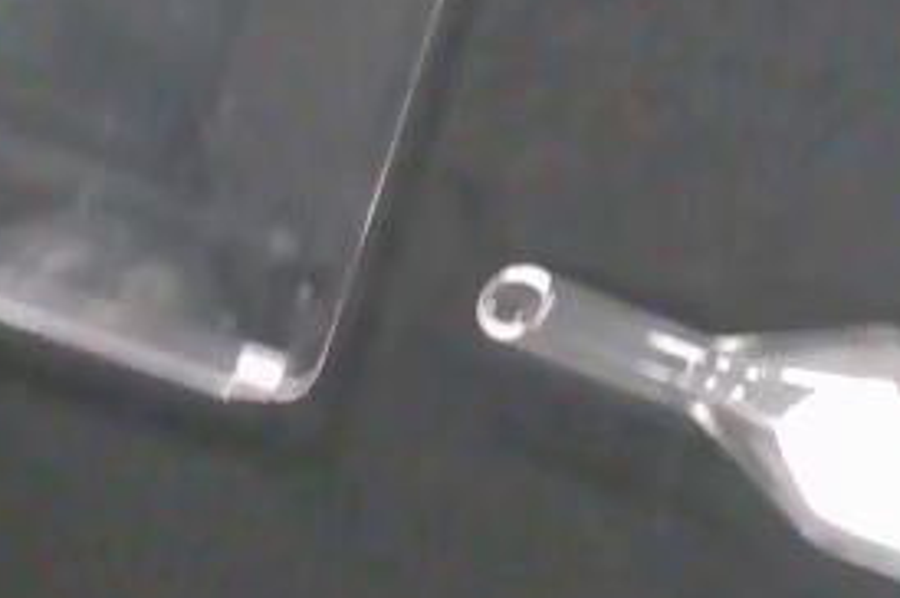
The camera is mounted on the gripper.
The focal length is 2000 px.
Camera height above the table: 30 centimetres.
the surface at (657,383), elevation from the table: 0 centimetres.
